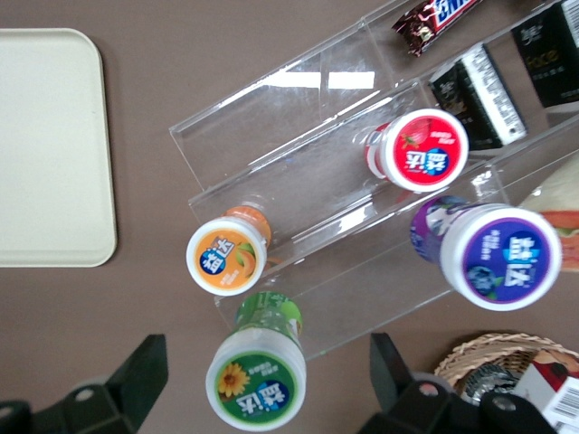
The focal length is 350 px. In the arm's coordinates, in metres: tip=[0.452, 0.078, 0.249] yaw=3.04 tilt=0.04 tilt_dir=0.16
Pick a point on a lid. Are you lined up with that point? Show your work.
Lid: at (264, 366)
Spot straight below the gripper: (288, 264)
Offset right in the picture ~ -0.008 m
Offset up in the picture ~ -0.031 m
Picture right, in the arm's axes = (cos(yaw), sin(yaw)) = (cos(3.04), sin(3.04)) = (-0.995, 0.101)
Picture up, in the arm's axes = (-sin(yaw), cos(yaw)) = (-0.101, -0.995)
Move = offset right * picture right + offset up * picture up = -0.008 * (-0.995, 0.101) + (-0.031) * (-0.101, -0.995) = (0.011, 0.030) m
Goal = tip + move = (0.452, 0.078) + (0.011, 0.030) = (0.463, 0.108) m
Length of the move = sqrt(0.011**2 + 0.030**2) = 0.032 m
Lined up (within 0.02 m)? 0.032 >= 0.02, so no
